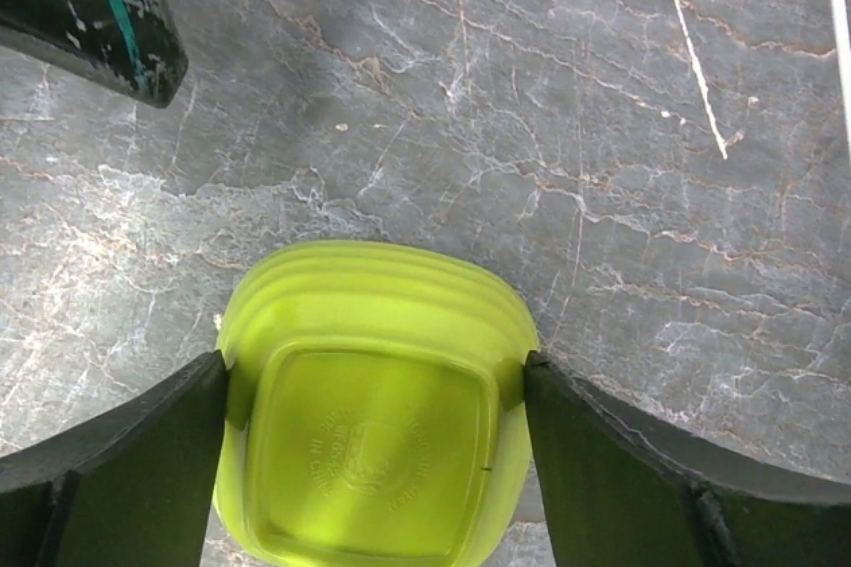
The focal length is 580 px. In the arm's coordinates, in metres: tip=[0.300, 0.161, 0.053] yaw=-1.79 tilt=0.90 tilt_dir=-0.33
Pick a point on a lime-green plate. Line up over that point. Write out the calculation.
Lime-green plate: pixel (376, 341)
Where the gripper would land: (377, 365)
Offset right in the picture ≈ -0.002 m
Offset up in the picture ≈ 0.007 m
Picture right, in the arm's axes = (cos(yaw), sin(yaw)) = (cos(-1.79), sin(-1.79)) = (-0.217, -0.976)
Picture up, in the arm's axes = (-sin(yaw), cos(yaw)) = (0.976, -0.217)
Move = offset right * picture right + offset up * picture up = -0.002 * (-0.217, -0.976) + 0.007 * (0.976, -0.217) = (0.007, 0.000) m
New position = tip + move = (0.300, 0.161) + (0.007, 0.000) = (0.307, 0.161) m
Length of the move = sqrt(0.007^2 + 0.000^2) = 0.007 m
Lined up before moving (within 0.02 m)? 0.007 < 0.02, so yes
